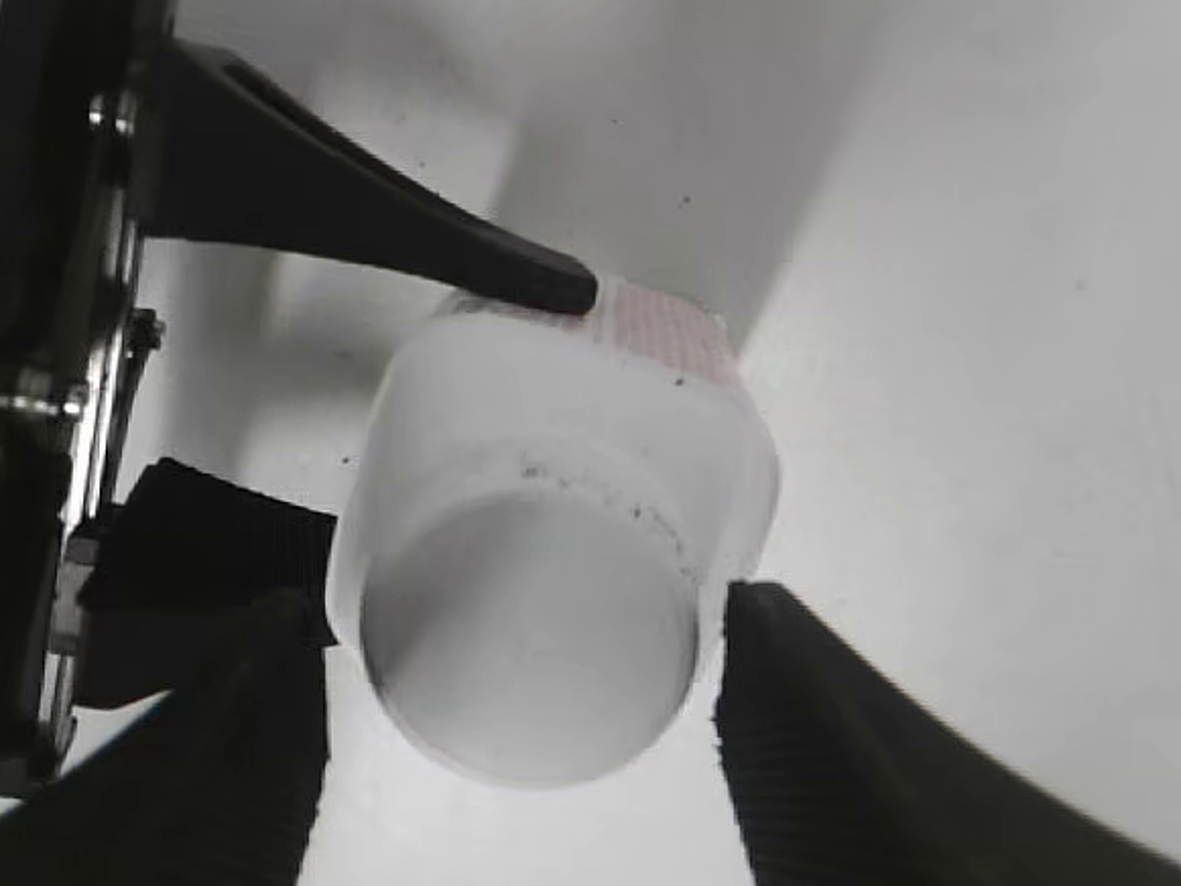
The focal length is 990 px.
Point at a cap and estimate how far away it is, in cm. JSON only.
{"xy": [527, 637], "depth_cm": 10.9}
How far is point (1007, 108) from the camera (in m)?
0.190
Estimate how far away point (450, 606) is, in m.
0.110
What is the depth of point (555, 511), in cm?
10.9
